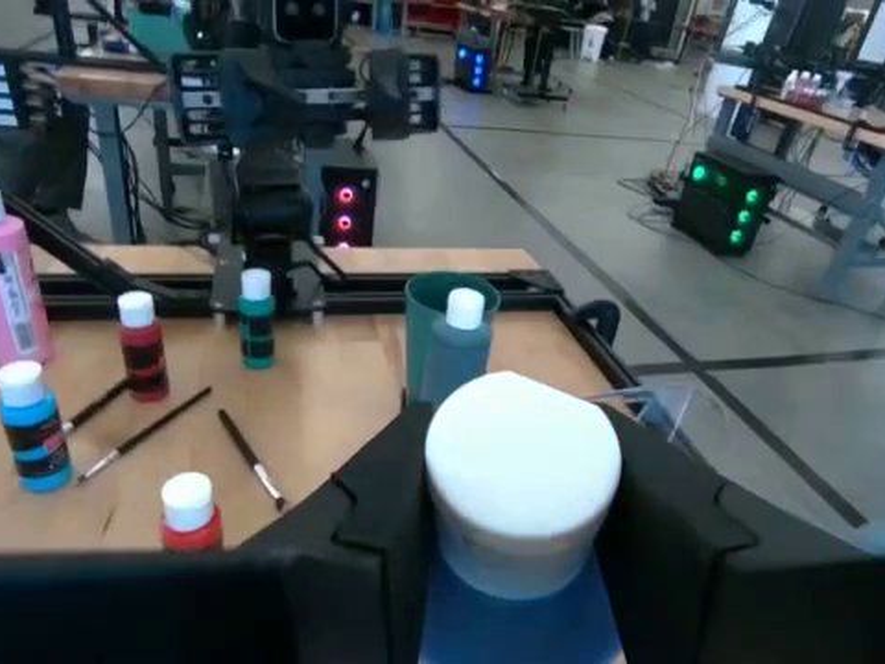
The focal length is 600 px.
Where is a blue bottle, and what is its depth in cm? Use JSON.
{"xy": [28, 408], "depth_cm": 41.1}
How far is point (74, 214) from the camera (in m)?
2.33
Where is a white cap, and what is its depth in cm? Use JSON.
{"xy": [188, 506], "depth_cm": 33.6}
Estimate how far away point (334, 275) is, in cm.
75.4
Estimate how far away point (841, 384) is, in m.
2.39
